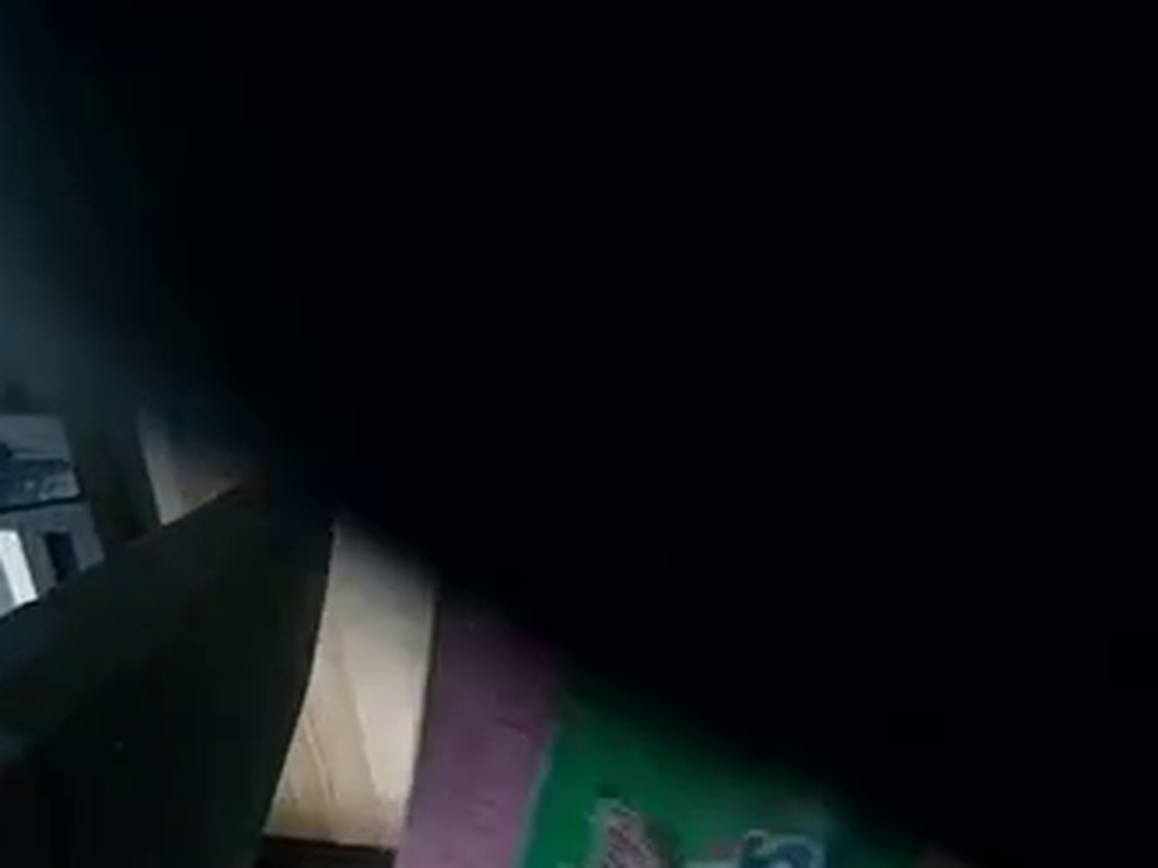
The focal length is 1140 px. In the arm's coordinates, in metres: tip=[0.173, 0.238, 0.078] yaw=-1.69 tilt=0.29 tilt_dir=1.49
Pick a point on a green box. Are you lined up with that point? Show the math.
Green box: pixel (638, 852)
Going straight down, the gripper lands at: (665, 515)
Error right in the picture ≈ 0.005 m, after correcting for the viewing angle (in raw pixels, the point is left of the landing spot)
Error up in the picture ≈ -0.009 m
Picture right, in the arm's axes = (cos(yaw), sin(yaw)) = (cos(-1.69), sin(-1.69)) = (-0.119, -0.993)
Picture up, in the arm's axes = (-sin(yaw), cos(yaw)) = (0.993, -0.119)
Move = error right * picture right + error up * picture up = 0.005 * (-0.119, -0.993) + (-0.009) * (0.993, -0.119) = (-0.010, -0.004) m
Target = tip + move = (0.173, 0.238) + (-0.010, -0.004) = (0.163, 0.234) m
Distance to move = sqrt((-0.010)^2 + (-0.004)^2) = 0.011 m
Lined up (within 0.02 m)? 0.011 < 0.02, so yes
